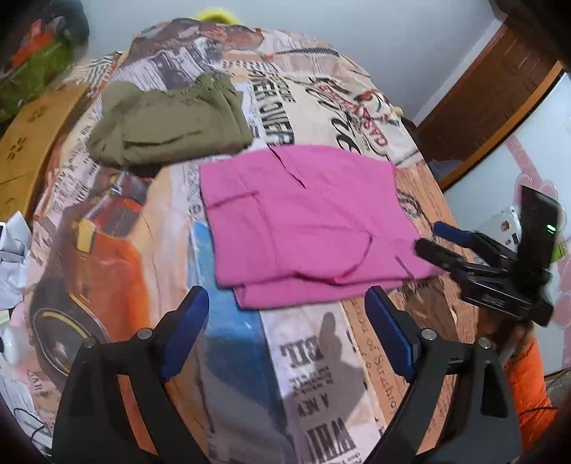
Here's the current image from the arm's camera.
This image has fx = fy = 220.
Q1. Find a newspaper-print bed. Give the pixel, then the depth in inches.
A1. (321, 375), 5.0 in

Q2. How far back from the lens is point (420, 306)? (in inches)
A2. 7.9 in

Q3. Determine whether point (197, 203) is located at a distance greater than 5.3 in from the camera. Reply YES or NO.
A3. YES

